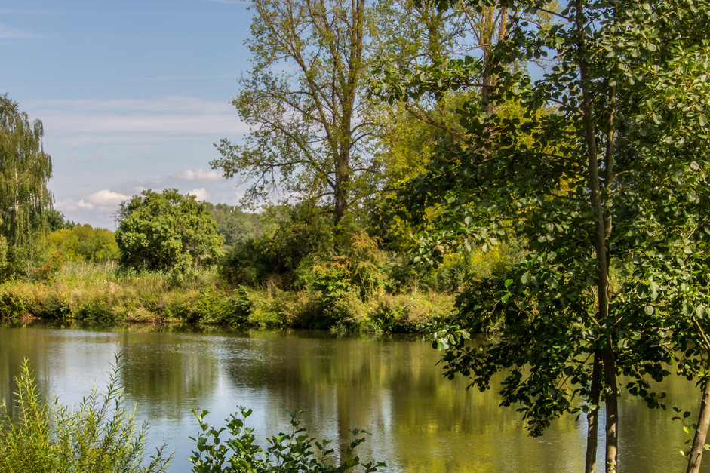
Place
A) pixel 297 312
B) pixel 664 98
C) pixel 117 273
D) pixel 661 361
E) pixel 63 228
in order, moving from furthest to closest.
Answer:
pixel 63 228 → pixel 117 273 → pixel 297 312 → pixel 661 361 → pixel 664 98

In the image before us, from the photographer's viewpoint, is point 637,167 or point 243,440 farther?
point 243,440

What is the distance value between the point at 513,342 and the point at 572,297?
78 cm

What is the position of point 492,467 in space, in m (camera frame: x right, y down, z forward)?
(1.89, 3.19, 11.34)

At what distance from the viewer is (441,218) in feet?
16.6

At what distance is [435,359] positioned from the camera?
900 inches

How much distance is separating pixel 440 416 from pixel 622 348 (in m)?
9.90

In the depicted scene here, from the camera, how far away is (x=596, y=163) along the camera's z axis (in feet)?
18.5

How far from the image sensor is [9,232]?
43684 millimetres

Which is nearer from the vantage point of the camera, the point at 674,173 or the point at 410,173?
the point at 674,173

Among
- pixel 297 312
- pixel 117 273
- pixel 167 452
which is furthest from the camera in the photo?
pixel 117 273

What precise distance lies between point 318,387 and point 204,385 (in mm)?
2578

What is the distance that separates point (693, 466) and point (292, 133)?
98.4 ft

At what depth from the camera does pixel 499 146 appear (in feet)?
19.4

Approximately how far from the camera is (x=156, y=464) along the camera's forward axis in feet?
22.6

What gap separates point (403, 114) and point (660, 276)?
80.7 ft

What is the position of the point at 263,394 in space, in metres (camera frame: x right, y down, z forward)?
(-1.96, 3.38, 17.27)

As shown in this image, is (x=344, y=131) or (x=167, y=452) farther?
(x=344, y=131)

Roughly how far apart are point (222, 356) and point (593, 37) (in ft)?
65.3

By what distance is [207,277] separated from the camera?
37.0 m

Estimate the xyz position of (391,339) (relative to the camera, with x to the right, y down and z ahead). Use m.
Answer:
(1.24, 3.55, 27.95)

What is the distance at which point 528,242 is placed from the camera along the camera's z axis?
510 centimetres

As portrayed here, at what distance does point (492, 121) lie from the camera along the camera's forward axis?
19.3 ft
